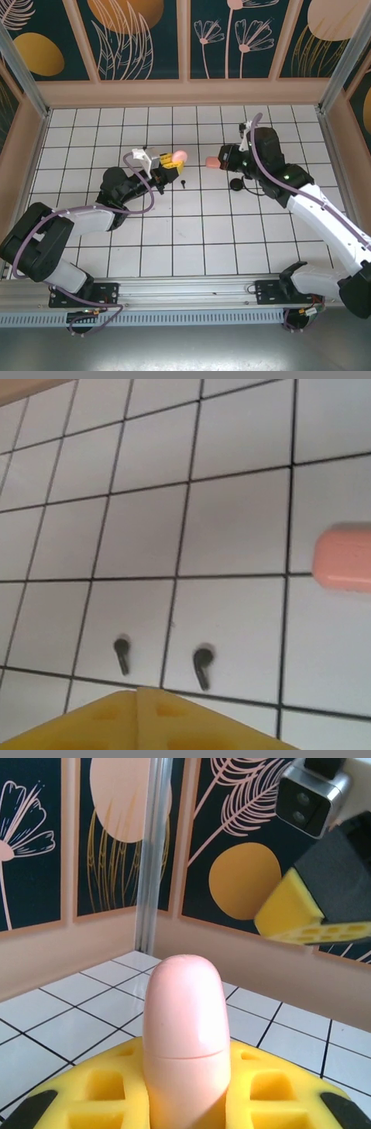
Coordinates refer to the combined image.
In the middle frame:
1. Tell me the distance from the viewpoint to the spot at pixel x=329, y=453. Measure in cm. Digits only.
38.5
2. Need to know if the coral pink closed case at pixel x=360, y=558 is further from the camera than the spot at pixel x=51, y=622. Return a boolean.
False
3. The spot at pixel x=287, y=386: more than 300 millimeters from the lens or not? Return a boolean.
True
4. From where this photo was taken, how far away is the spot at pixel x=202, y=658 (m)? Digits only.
0.368
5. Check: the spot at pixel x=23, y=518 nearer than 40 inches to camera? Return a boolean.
True
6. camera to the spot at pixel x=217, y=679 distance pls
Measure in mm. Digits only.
360
